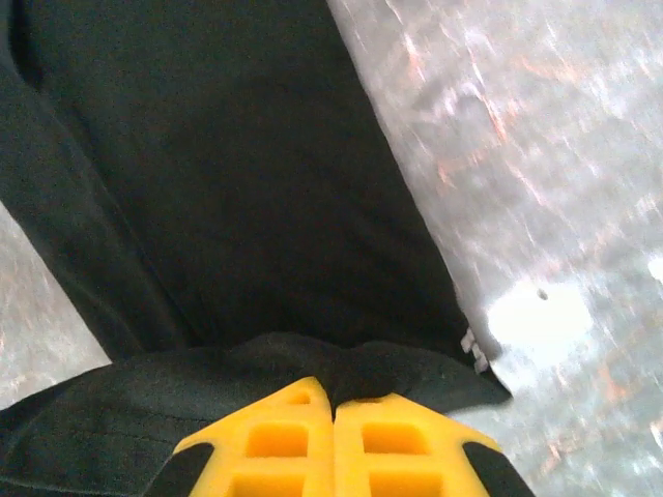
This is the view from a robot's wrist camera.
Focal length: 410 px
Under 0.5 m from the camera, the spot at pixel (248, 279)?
yes
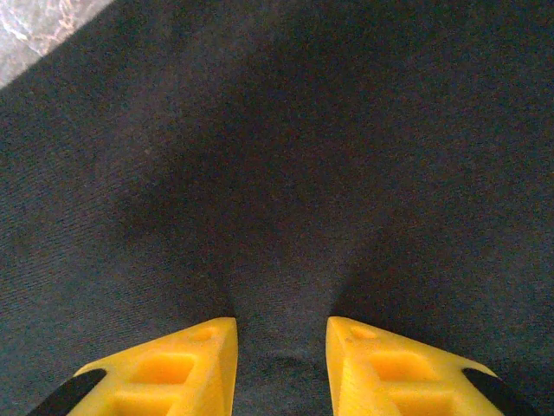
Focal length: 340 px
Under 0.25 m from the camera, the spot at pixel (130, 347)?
yes
